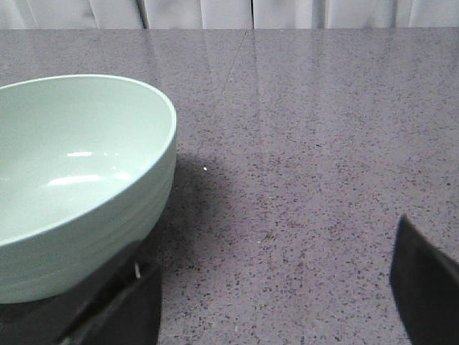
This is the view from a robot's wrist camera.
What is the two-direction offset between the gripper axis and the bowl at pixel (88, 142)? 16.3cm to the left and 4.9cm down
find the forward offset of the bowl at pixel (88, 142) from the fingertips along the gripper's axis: 25.1cm
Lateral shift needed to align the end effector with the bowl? 16.3cm to the left
